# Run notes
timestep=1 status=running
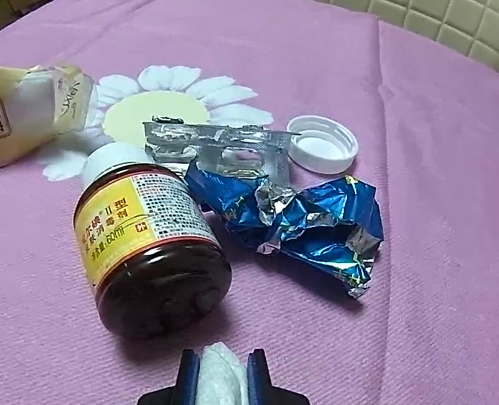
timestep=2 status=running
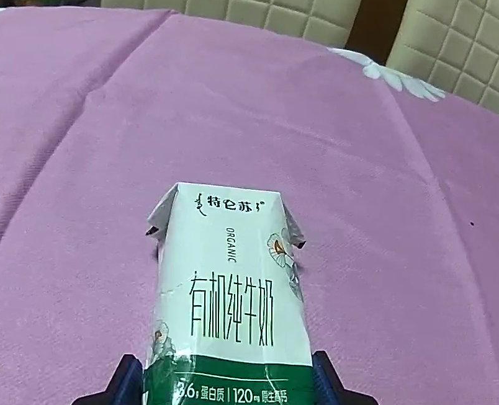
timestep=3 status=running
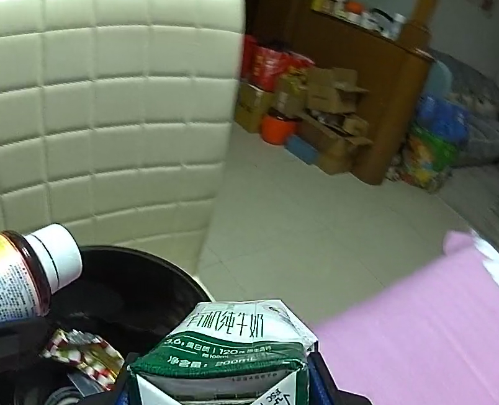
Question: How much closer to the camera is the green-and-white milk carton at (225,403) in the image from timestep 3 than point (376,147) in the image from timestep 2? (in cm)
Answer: 19.8 cm.

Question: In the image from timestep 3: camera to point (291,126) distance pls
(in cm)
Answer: ~229.5 cm.

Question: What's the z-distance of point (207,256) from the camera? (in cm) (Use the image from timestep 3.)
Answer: ~141.5 cm.

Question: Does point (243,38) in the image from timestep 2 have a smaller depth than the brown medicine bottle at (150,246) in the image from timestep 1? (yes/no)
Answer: No.

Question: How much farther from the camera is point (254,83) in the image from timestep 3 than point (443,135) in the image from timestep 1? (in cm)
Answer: 209.4 cm.

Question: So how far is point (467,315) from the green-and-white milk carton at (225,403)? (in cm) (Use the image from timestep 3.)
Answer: ~34.0 cm.

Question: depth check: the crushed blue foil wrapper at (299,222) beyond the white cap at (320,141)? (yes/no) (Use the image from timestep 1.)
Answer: No.

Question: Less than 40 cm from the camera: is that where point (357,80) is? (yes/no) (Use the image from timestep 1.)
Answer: Yes.

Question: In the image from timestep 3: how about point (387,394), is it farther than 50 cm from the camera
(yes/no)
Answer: No.

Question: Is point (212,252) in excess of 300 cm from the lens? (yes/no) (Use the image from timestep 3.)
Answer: No.

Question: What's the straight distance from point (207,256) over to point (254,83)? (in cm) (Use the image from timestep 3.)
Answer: ~135.3 cm.

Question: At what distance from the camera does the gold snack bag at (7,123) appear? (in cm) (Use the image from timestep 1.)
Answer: ~16.2 cm.

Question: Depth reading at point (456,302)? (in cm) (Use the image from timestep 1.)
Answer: ~15.5 cm.

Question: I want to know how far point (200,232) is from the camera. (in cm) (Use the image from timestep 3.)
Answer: ~62.4 cm.

